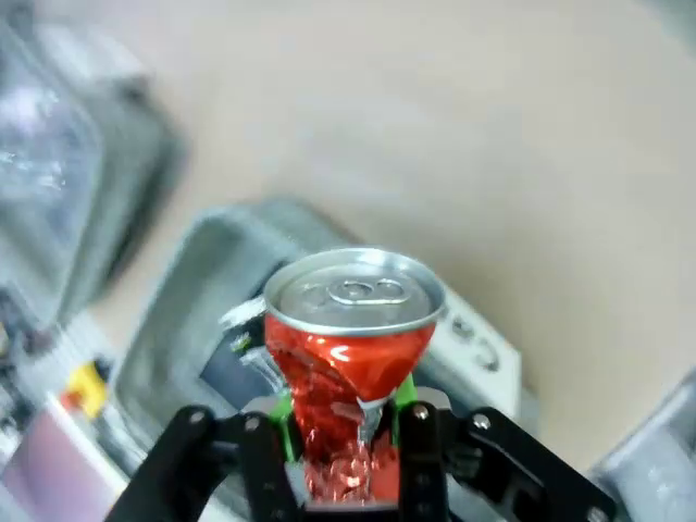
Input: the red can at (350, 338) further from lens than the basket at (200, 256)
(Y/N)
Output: N
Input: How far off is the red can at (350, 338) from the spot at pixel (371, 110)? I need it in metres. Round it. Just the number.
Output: 0.21
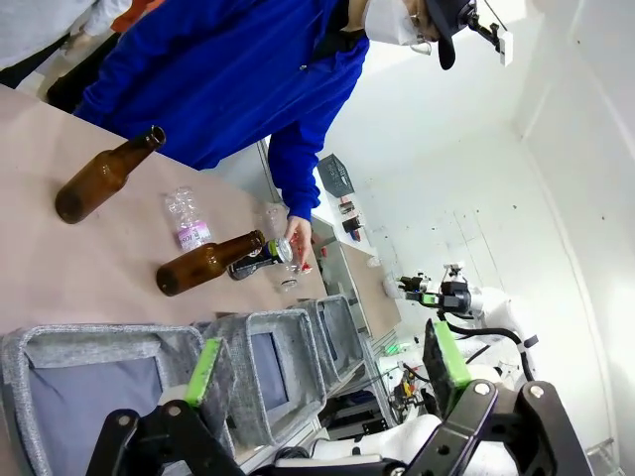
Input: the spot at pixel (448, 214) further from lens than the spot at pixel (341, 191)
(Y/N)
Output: Y
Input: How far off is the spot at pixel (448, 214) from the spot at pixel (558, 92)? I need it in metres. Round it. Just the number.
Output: 1.63
